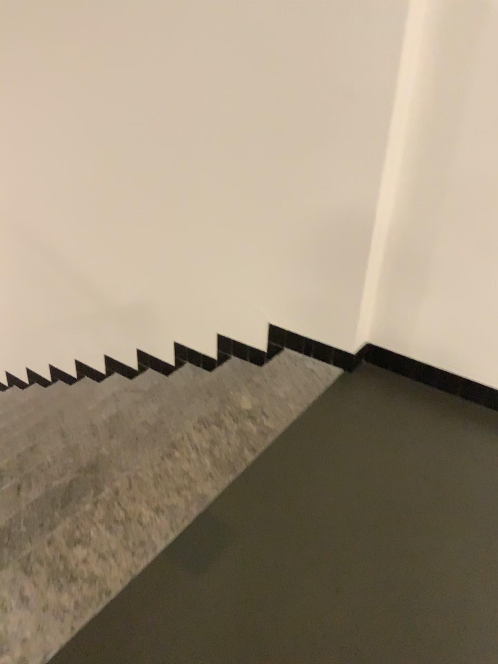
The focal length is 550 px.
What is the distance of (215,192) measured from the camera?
2.48 m

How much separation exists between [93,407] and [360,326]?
147 centimetres

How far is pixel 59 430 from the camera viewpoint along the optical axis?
8.85 ft

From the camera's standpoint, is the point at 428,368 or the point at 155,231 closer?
the point at 428,368

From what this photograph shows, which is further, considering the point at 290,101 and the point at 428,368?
the point at 428,368

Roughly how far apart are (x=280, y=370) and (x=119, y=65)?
1.56 metres

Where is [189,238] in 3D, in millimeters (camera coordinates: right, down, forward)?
(-284, -418, 2684)

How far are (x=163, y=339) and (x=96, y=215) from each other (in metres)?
0.77

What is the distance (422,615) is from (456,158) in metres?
1.45

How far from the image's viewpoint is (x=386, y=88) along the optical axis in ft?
6.23

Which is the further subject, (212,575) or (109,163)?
(109,163)

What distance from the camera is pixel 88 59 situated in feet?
8.54

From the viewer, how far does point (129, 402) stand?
2.75 meters

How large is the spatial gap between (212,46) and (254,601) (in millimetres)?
1981

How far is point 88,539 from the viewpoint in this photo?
63.1 inches

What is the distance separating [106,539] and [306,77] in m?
1.70

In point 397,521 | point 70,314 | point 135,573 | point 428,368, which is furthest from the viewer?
point 70,314

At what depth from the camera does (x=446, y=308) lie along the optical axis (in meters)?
2.18

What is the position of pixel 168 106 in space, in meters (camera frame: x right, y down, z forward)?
(-0.35, -0.96, 2.44)

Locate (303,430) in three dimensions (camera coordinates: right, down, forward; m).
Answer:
(0.21, 0.39, 2.05)

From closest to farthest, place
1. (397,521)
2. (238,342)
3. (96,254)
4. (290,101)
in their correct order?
1. (397,521)
2. (290,101)
3. (238,342)
4. (96,254)

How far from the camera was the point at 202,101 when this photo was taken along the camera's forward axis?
7.62 ft

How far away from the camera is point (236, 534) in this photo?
164 centimetres
